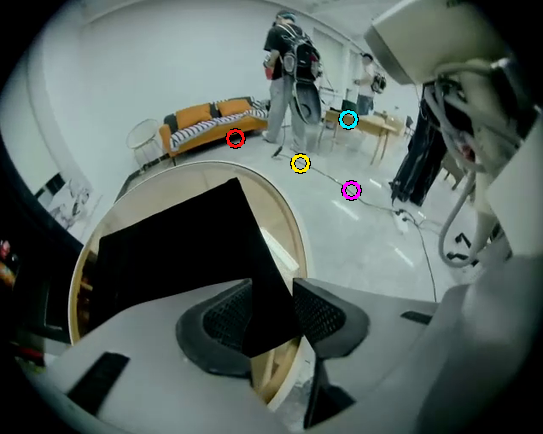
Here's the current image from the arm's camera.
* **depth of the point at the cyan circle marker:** 1.16 m.
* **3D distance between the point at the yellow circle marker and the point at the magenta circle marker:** 0.57 m.
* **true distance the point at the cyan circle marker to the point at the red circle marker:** 1.67 m.
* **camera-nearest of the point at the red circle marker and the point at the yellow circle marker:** The point at the yellow circle marker.
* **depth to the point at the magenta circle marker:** 0.94 m.
